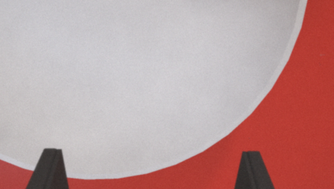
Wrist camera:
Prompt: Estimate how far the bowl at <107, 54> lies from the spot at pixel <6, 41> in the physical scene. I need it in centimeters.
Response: 4.7 centimeters

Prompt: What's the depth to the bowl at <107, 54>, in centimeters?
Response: 17.7 centimeters

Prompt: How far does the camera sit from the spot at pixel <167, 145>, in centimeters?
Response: 17.4 centimeters

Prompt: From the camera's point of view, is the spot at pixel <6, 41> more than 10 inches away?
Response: nope

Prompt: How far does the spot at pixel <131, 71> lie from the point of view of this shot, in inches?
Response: 7.2 inches

